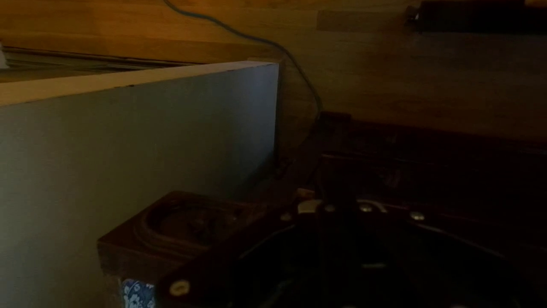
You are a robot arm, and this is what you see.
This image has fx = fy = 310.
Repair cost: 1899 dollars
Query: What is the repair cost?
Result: The repair cost is 1899 dollars.
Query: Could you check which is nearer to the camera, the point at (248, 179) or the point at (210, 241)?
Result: The point at (210, 241) is closest.
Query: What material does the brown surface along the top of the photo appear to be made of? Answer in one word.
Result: Wood
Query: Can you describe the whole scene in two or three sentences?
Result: The photo shows a dimly lit scene with a pale grey panel on the left and a brown wooden surface across the top. A thin bluish cable curves down over the wood toward dark, reddish-brown shapes. The lower right is very dark, with a black object and a few small shiny round spots.
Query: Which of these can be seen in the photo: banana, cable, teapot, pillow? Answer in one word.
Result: Cable
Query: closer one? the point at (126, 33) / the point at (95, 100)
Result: the point at (95, 100)
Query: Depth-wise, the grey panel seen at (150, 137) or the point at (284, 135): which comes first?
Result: The grey panel seen at (150, 137), by the look of it.
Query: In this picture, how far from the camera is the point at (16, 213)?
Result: The depth is 12.0 inches.
